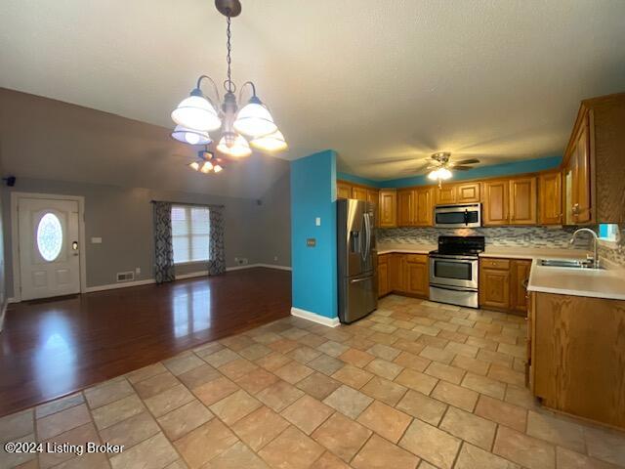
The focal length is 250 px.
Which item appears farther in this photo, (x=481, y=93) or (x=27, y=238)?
(x=27, y=238)

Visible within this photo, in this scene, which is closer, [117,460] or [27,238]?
[117,460]

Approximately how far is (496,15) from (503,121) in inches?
63.8

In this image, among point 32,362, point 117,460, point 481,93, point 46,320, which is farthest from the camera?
point 46,320

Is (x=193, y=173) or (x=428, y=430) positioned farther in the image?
(x=193, y=173)

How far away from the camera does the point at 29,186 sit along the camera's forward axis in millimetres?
4785

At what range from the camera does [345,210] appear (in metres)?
3.39

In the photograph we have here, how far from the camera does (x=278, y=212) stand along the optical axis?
8.16 meters

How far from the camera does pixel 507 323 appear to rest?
3.40 metres

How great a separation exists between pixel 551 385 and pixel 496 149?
285cm

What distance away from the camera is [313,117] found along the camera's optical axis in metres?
2.38

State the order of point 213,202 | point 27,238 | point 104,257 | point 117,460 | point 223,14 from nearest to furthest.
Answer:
point 223,14, point 117,460, point 27,238, point 104,257, point 213,202

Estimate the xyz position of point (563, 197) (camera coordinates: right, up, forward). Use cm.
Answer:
(335, 49, 337)

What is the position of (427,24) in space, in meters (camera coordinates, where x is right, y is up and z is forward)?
(0.59, 1.08, 1.30)

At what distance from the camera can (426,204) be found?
4.78 m

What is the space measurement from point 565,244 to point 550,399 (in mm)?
3116

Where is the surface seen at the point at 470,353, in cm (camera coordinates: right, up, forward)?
(163, -123, 262)

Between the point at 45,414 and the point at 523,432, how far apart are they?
10.7ft

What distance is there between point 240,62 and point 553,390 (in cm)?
309

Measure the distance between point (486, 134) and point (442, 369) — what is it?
8.37ft

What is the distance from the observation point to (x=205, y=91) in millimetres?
1895

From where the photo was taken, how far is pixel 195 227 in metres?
7.23

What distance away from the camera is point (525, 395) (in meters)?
1.96
